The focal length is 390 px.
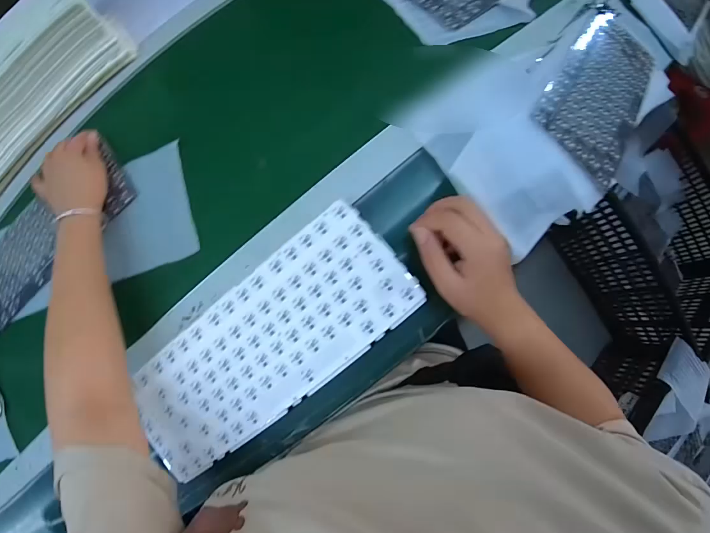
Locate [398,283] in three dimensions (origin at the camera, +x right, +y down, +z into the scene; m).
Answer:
(0.041, 0.015, 0.364)

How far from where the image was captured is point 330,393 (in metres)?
0.37

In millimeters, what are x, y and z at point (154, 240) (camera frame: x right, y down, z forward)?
(-213, -31, 381)

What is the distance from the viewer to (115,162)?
1.325ft

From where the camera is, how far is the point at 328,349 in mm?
356

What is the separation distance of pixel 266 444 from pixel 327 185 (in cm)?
27.2

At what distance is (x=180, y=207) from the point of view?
1.253ft

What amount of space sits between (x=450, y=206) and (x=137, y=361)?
35.0 cm

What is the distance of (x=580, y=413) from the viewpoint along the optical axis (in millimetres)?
355

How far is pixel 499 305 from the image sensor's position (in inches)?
13.11

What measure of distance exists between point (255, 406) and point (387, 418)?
0.13 m

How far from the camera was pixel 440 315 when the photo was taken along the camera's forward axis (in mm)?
380

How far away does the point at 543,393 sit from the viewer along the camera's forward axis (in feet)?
1.16

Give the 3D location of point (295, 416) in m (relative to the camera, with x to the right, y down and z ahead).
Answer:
(-0.055, 0.148, 0.365)

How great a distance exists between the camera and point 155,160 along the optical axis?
39.8 centimetres

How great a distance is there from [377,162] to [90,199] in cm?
32.2
